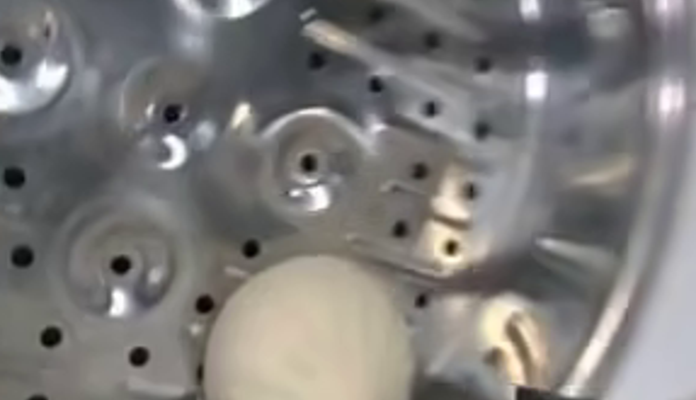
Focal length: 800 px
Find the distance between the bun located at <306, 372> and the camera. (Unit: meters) The bun located at <306, 372> sits 0.241m from the camera.
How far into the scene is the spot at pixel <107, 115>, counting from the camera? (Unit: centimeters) Looking through the camera, the spot at pixel <107, 115> is about 24.9cm away.
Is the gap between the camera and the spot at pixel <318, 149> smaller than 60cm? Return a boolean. true
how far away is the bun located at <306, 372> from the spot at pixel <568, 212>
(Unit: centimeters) The straight-line distance between the spot at pixel <568, 212> and the bun located at <306, 372> is 11.1cm.
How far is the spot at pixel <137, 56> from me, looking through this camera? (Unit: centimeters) The distance from the camera to the spot at pixel <137, 56> is 25.0cm.
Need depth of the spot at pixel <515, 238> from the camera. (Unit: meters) The spot at pixel <515, 238> has a depth from the camera of 0.299m.
